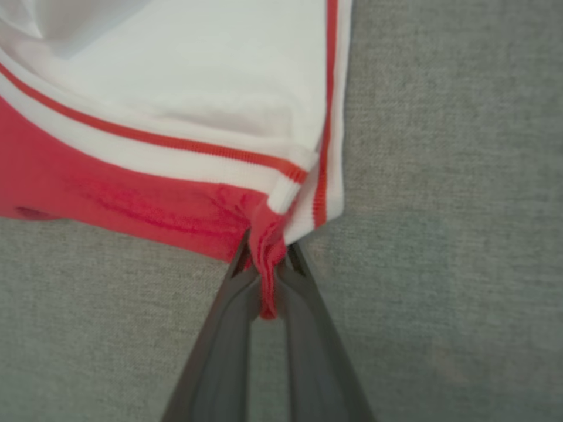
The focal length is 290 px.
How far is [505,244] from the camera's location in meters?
0.091

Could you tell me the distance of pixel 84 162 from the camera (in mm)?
101

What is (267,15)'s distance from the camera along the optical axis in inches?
3.83

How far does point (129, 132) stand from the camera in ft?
0.324

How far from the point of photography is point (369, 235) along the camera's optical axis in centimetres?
9.5

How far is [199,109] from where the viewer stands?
97mm

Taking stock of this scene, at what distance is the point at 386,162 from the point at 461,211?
0.088 ft

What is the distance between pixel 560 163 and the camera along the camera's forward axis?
0.089 meters

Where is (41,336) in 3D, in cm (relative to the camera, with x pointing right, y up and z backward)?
(-10.2, -5.4, -11.1)

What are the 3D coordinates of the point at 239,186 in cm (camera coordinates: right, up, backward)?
(-1.4, 0.8, -9.4)

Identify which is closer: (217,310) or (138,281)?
(217,310)

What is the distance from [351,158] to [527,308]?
0.069 meters

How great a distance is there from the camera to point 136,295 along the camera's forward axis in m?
0.104

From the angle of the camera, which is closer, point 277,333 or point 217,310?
point 217,310

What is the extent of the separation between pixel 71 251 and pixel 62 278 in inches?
0.49

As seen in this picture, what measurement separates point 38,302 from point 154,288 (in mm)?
56

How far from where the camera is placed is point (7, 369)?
115mm

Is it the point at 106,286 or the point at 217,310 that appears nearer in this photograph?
the point at 217,310

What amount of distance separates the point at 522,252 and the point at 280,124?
3.28 inches

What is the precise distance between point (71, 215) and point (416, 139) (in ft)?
0.417

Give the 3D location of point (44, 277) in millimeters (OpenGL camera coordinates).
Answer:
(-98, -28, -109)
